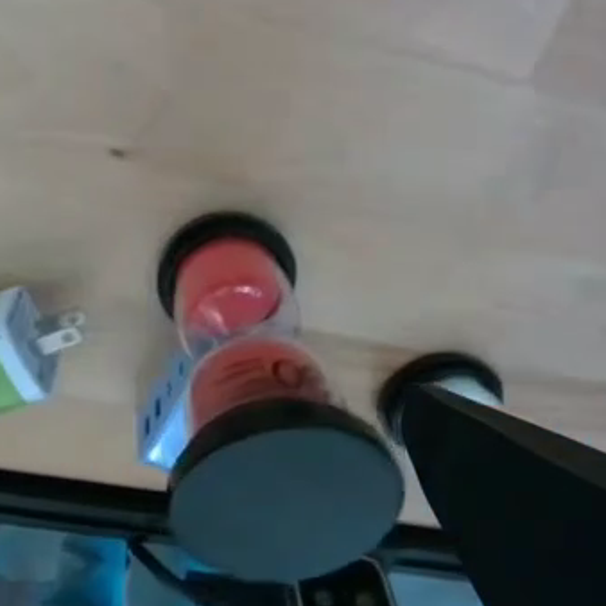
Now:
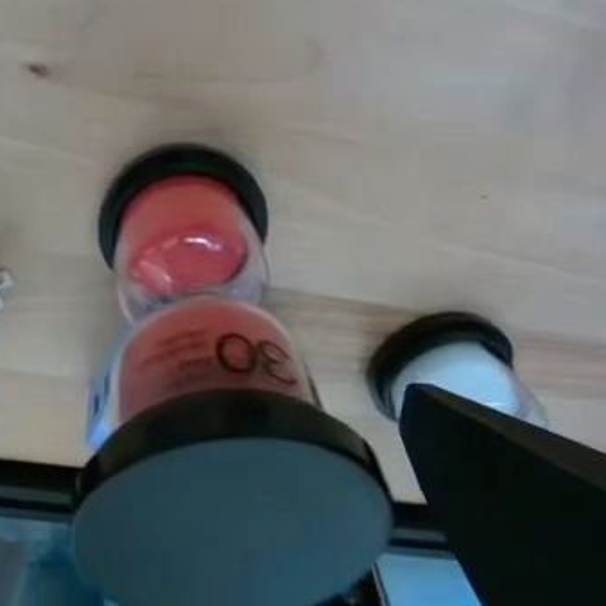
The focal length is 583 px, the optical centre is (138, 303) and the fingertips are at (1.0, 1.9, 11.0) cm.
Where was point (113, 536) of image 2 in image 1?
[194, 509]
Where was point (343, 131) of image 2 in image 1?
[357, 204]
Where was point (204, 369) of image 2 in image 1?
[264, 384]
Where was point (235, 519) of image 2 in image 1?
[285, 496]
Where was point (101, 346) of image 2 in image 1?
[147, 378]
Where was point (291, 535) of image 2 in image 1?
[327, 511]
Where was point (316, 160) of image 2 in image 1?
[336, 225]
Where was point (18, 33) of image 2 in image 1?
[107, 125]
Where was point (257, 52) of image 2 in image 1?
[291, 143]
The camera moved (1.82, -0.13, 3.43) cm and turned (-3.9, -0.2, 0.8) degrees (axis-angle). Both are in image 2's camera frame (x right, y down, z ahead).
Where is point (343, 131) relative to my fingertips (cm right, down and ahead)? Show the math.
Match in image 1: (357, 204)
Lens distortion: small
With the camera's turn undone = (357, 204) rotated by (3.9, 0.2, -0.8) degrees = (361, 159)
Parallax in y = 159 - 131 = 28 px
Pixels from centre = 159 - 303 = -144 px
Depth = (focal length * move down - pixels from centre * move ahead) / parallax = (583 * (-0.13) - (-144) * 3.43) / 28 = (-75.79 - (-493.92)) / 28 = 418.13 / 28 = 14.9 cm
Right of the camera = (x - centre x) * depth / focal length = (343 - 138) * 14.9 / 583 = 5.2 cm
Down from the camera = (y - centre y) * depth / focal length = (131 - 303) * 14.9 / 583 = -4.4 cm
From the fingertips = (right, down, depth) - fingertips = (5.2, -4.4, 14.9) - (1.0, 1.9, 11.0) = (4.2, -6.3, 3.9) cm
Between the fingers? no
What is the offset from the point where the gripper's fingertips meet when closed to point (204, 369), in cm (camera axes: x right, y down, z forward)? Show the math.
Match in image 1: (264, 384)
Lens distortion: small
With the camera's turn undone = (264, 384) rotated by (3.9, 0.2, -0.8) degrees = (266, 342)
Parallax in x = 266 - 204 = 62 px
Pixels from centre = 266 - 138 = 128 px
Depth = (focal length * move right - pixels from centre * move ahead) / parallax = (583 * 1.82 - 128 * 3.43) / 62 = (1061.06 - 439.04) / 62 = 622.02 / 62 = 10.0 cm
Right of the camera = (x - centre x) * depth / focal length = (204 - 138) * 10.0 / 583 = 1.1 cm
Down from the camera = (y - centre y) * depth / focal length = (369 - 303) * 10.0 / 583 = 1.1 cm
From the fingertips = (right, down, depth) - fingertips = (1.1, 1.1, 10.0) - (1.0, 1.9, 11.0) = (0.1, -0.8, -1.0) cm
Between the fingers? maybe
